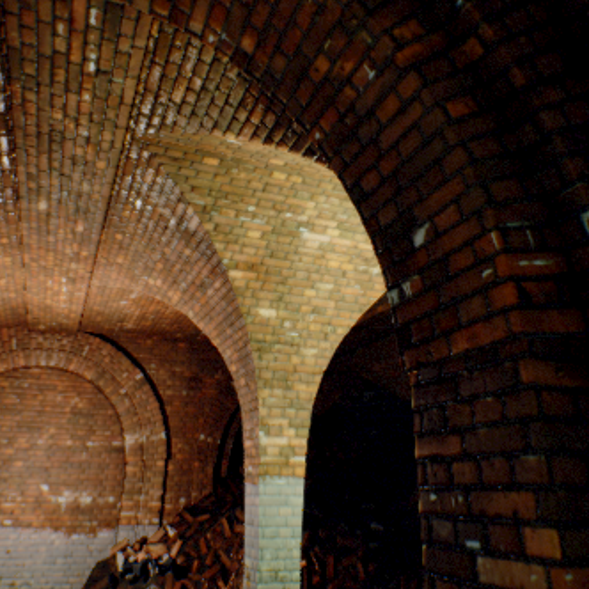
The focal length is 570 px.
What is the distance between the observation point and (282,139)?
149 inches

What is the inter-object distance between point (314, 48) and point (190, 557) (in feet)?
29.5

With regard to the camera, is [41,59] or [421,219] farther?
[41,59]

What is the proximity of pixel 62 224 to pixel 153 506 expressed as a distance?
20.1 ft

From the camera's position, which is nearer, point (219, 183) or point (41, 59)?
point (41, 59)

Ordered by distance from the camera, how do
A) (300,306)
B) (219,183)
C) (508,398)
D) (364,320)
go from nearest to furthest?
(508,398) → (219,183) → (300,306) → (364,320)

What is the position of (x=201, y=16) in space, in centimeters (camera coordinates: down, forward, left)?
(-123, 237, 41)

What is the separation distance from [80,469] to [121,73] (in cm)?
851

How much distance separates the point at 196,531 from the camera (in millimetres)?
9980

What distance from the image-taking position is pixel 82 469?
10.4m

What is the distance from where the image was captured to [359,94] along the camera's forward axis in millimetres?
2203

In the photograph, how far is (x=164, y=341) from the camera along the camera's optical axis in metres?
11.2

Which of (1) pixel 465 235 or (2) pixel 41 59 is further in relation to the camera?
(2) pixel 41 59

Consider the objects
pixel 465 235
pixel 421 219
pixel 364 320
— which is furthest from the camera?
pixel 364 320

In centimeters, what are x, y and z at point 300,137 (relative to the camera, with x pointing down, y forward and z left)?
(-105, 366, -4)

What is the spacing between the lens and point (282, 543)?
19.2 feet

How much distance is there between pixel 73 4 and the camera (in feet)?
10.1

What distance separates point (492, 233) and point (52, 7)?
2800 millimetres

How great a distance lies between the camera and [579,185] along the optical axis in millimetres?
1885

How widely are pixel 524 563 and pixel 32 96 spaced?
396cm

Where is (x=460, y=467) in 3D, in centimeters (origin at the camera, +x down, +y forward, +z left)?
(58, 204, -57)

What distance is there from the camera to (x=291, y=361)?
618 cm

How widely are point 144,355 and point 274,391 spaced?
5552mm
